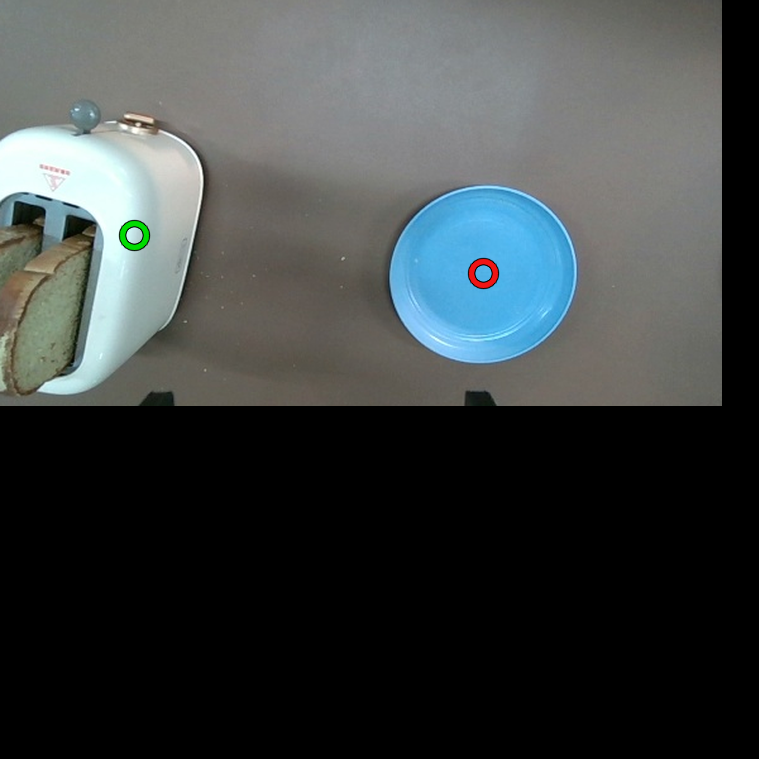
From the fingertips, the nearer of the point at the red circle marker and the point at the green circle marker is the point at the green circle marker.
